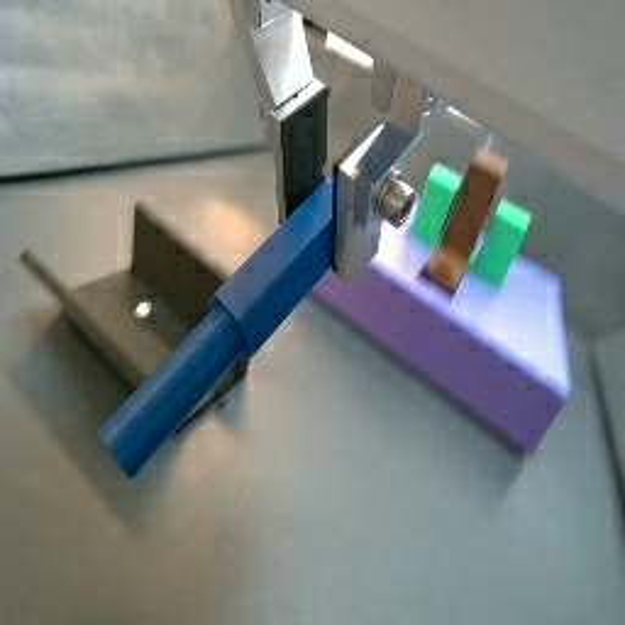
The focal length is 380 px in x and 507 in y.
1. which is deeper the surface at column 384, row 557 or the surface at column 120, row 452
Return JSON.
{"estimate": "surface at column 384, row 557"}
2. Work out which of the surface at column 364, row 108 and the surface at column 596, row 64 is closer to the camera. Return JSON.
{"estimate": "surface at column 596, row 64"}
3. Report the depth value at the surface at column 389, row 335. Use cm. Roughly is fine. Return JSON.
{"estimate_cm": 34}
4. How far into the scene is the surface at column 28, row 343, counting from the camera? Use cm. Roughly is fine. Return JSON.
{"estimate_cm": 23}
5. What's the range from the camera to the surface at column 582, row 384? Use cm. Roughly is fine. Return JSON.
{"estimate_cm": 43}
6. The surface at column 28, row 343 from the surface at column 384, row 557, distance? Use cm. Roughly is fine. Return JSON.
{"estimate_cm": 23}
